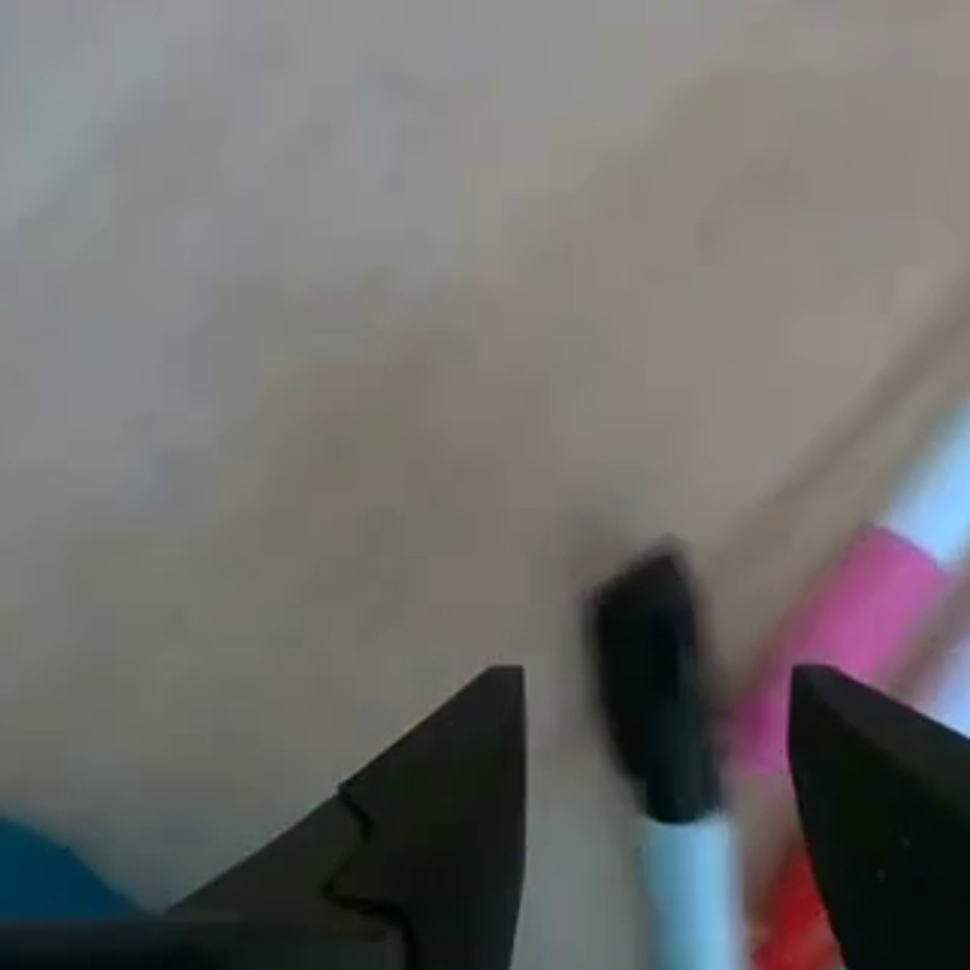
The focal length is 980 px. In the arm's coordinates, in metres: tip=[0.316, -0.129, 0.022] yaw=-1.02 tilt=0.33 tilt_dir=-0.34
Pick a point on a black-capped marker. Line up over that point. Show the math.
Black-capped marker: at (678, 808)
Where the gripper would land: (583, 643)
Error right in the image ≈ 0.012 m
Error up in the image ≈ -0.024 m
Image right, in the arm's axes = (cos(yaw), sin(yaw)) = (cos(-1.02), sin(-1.02)) = (0.523, -0.852)
Image up, in the arm's axes = (-sin(yaw), cos(yaw)) = (0.852, 0.523)
Move = error right · image right + error up · image up = 0.012 · (0.523, -0.852) + (-0.024) · (0.852, 0.523) = (-0.014, -0.023) m
Target = tip + move = (0.316, -0.129) + (-0.014, -0.023) = (0.302, -0.152) m
Length of the move = √((-0.014)² + (-0.023)²) = 0.027 m
Lined up already (within 0.02 m)? 0.027 ≥ 0.02, so no
